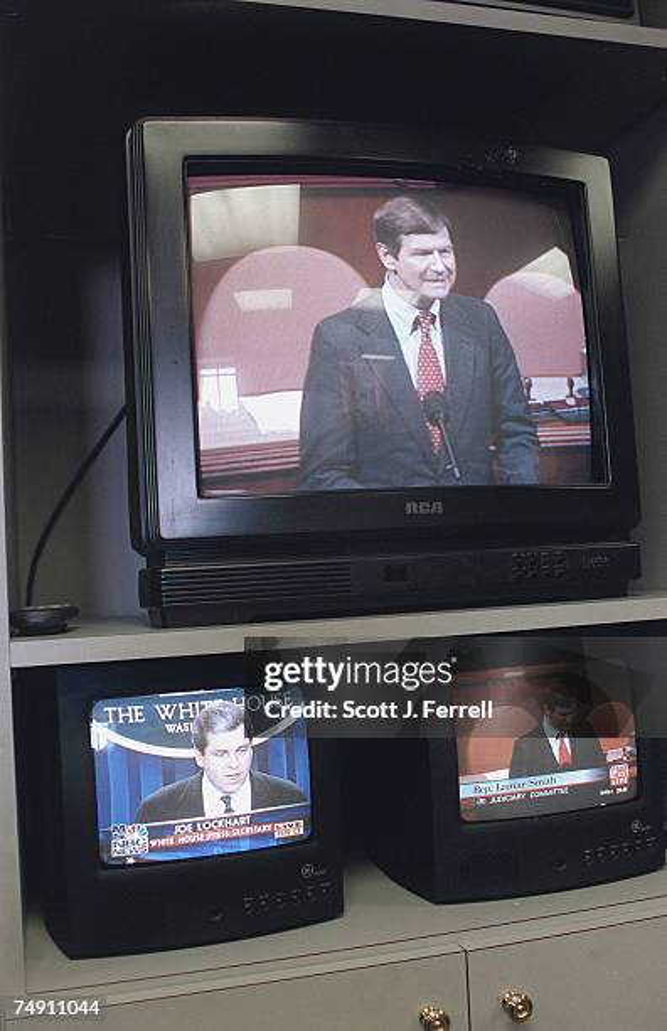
Query: Do you know how wide the rca television @ [374, 373] is? Roughly is fine. Spell it out.
Result: fifty-three centimetres
Query: depth of the black cable @ [66, 499]
Roughly is fine. Spell it out.
Result: one hundred eighty-six centimetres
Query: distance from the black cable @ [66, 499] to the rca television @ [374, 373]? Roughly is fine. Spell it out.
Result: fifty centimetres
